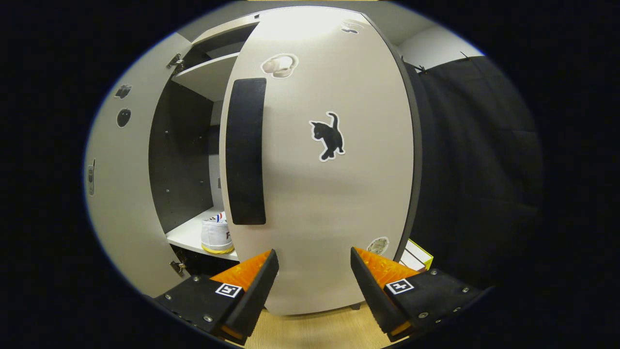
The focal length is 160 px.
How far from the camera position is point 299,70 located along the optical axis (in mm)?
136

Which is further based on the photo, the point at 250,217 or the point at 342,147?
the point at 342,147

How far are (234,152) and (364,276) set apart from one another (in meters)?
0.149

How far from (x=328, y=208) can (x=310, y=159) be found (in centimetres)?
6.5

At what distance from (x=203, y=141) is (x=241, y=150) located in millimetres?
450

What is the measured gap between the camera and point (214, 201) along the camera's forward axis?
0.475 meters

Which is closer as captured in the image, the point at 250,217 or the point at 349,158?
the point at 250,217

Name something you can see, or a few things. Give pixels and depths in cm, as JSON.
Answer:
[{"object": "cabinet", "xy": [186, 160], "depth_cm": 33.1}, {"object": "shelf", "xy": [193, 237], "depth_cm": 24.4}, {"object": "white shoe", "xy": [216, 235], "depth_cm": 20.5}, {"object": "cat sticker", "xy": [328, 135], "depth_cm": 15.4}]

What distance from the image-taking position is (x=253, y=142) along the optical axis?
0.107 m

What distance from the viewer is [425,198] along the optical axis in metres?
0.667

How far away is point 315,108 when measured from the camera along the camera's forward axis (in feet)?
0.481

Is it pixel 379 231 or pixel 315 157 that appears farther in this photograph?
pixel 379 231

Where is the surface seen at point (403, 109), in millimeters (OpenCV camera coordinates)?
(129, -111, 168)

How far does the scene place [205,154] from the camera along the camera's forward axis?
42.6cm

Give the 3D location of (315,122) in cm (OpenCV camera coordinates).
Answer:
(0.4, -6.6, 14.9)

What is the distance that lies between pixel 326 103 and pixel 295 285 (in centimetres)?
28.5

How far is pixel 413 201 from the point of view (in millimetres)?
193

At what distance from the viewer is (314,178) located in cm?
15.9
